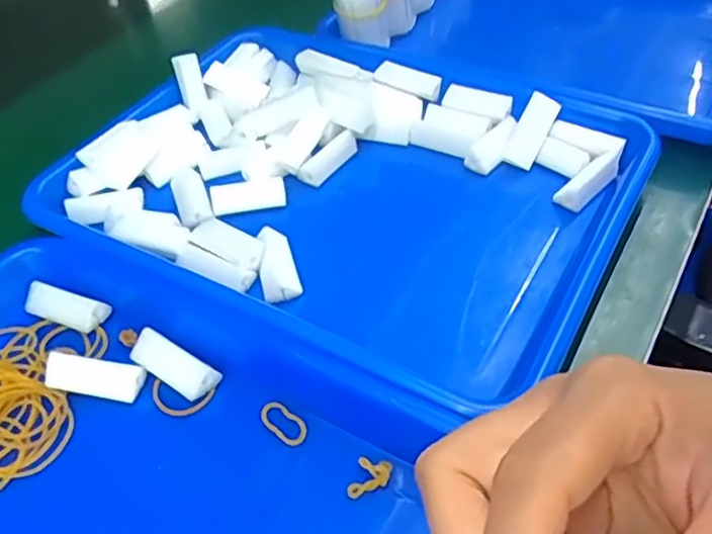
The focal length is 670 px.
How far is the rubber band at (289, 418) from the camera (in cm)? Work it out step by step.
Edges: (263, 406), (304, 441)
Real size ~ 2.5 cm
Apparent size = sqrt((304 - 263)**2 + (441 - 406)**2) = 54 px
Depth = focal length * real size / apparent size = 670 * 2.5 / 54 = 31.0 cm
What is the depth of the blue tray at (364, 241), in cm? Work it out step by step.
Edges: (64, 156), (554, 373)
Real size ~ 33.7 cm
Apparent size = sqrt((554 - 64)**2 + (373 - 156)**2) = 536 px
Depth = focal length * real size / apparent size = 670 * 33.7 / 536 = 42.1 cm
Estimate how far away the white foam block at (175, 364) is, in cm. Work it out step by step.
Edges: (138, 336), (214, 388)
Real size ~ 4.6 cm
Apparent size = sqrt((214 - 138)**2 + (388 - 336)**2) = 92 px
Depth = focal length * real size / apparent size = 670 * 4.6 / 92 = 33.5 cm
